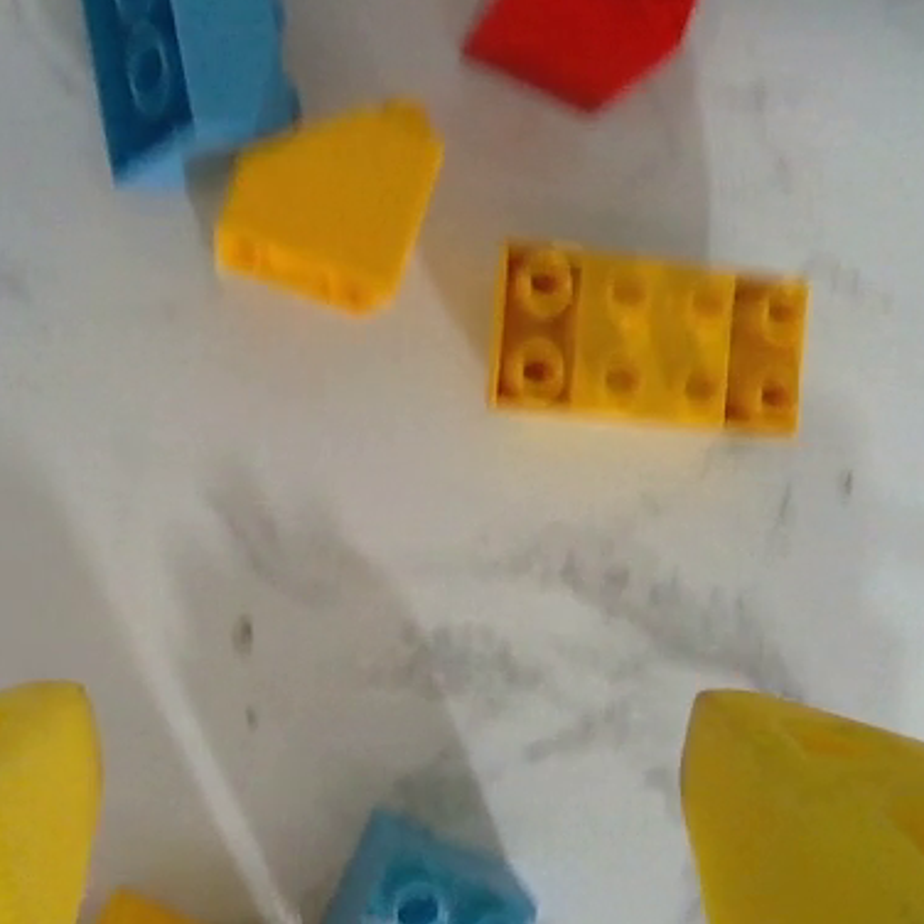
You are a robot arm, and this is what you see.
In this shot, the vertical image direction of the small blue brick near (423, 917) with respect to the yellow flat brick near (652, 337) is down.
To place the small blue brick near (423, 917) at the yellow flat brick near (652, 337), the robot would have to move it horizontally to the right in the image.
